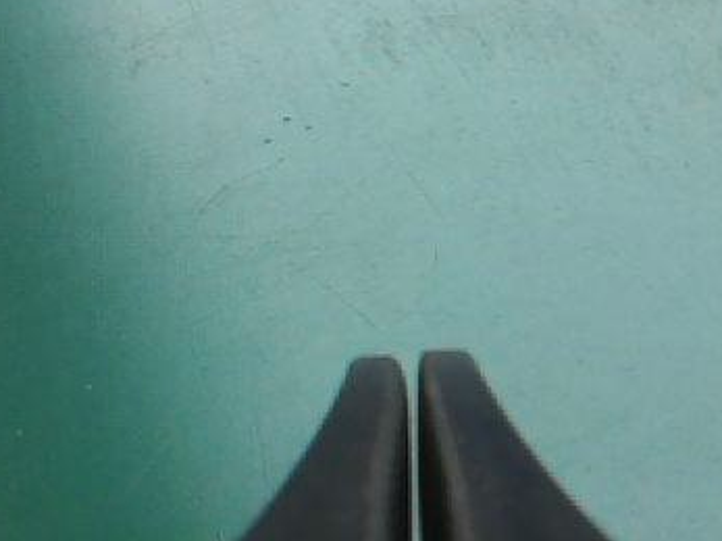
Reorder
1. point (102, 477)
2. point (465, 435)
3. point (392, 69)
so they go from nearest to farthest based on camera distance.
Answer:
point (465, 435) < point (102, 477) < point (392, 69)

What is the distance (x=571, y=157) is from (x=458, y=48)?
0.081 meters

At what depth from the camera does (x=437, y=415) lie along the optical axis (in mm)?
102

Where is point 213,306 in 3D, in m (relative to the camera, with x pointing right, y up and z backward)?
(-0.049, -0.012, -0.350)

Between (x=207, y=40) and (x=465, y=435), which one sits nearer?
(x=465, y=435)

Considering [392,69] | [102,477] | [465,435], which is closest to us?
[465,435]

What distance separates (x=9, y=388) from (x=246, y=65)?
170 mm

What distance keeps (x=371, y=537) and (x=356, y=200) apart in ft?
0.979

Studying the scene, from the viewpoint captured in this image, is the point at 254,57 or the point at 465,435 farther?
the point at 254,57

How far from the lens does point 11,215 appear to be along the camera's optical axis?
0.389m

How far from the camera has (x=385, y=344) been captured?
0.333 m

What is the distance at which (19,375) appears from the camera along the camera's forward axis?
34.0 centimetres

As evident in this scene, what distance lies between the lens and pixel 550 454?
30.2 cm

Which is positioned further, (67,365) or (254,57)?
(254,57)

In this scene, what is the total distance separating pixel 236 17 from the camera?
1.510 ft

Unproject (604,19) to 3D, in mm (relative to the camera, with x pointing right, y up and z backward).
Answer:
(105, 108, -434)

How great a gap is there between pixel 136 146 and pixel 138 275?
0.226ft

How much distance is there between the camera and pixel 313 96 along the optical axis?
41.8 cm

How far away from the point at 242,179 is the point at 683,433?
18.3cm

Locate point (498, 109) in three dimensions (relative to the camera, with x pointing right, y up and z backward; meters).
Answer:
(0.054, 0.064, -0.402)

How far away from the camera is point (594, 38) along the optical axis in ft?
1.397

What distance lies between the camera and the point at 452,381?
0.359 ft
